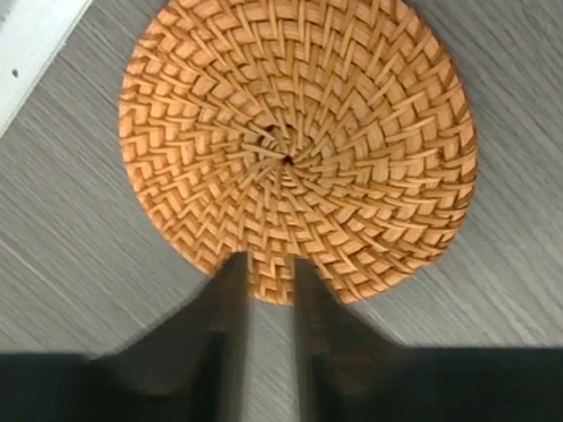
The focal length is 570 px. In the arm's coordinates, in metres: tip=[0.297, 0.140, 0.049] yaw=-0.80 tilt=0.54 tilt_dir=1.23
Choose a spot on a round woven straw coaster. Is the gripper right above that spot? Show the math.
Round woven straw coaster: pixel (299, 136)
Going straight down, the gripper lands at: (291, 222)
Offset right in the image ≈ 0.002 m
Offset up in the image ≈ 0.027 m
Image right, in the arm's axes = (cos(yaw), sin(yaw)) = (cos(-0.80), sin(-0.80)) = (0.697, -0.717)
Image up, in the arm's axes = (-sin(yaw), cos(yaw)) = (0.717, 0.697)
Move = offset right × image right + offset up × image up = 0.002 × (0.697, -0.717) + 0.027 × (0.717, 0.697) = (0.021, 0.017) m
New position = tip + move = (0.297, 0.140) + (0.021, 0.017) = (0.318, 0.157) m
Distance to move = √(0.021² + 0.017²) = 0.027 m
Lined up (within 0.02 m)? 0.027 ≥ 0.02, so no
